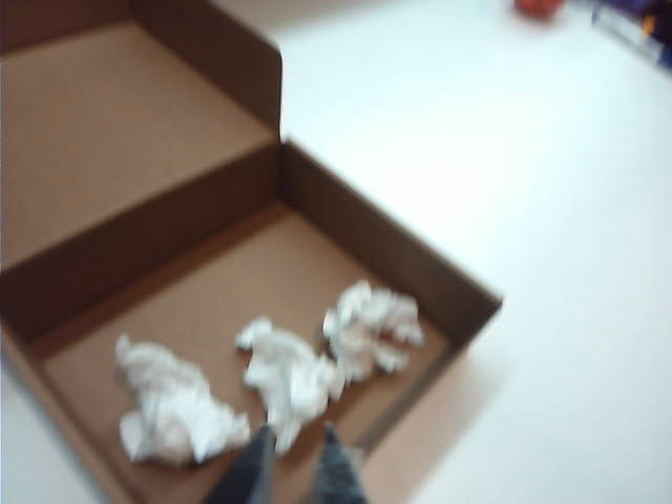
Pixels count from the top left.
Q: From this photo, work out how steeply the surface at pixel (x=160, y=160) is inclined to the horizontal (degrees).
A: 1
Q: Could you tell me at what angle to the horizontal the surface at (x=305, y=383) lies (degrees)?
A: 8
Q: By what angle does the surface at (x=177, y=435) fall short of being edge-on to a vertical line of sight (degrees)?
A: 67
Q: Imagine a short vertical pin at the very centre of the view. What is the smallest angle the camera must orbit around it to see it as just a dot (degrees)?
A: 38
